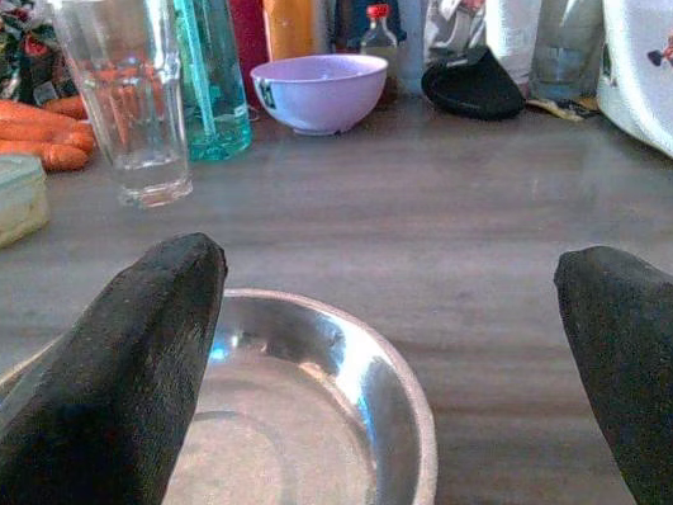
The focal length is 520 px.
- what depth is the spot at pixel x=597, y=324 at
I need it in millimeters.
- approximately 87 millimeters
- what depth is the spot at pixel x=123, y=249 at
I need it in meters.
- approximately 0.318 meters
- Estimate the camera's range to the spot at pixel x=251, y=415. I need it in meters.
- approximately 0.183 meters
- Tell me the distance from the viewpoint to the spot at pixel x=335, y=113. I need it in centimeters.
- approximately 47.5 centimeters
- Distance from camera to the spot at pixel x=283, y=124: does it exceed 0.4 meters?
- yes
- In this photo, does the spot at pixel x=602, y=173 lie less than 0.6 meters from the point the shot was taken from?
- yes
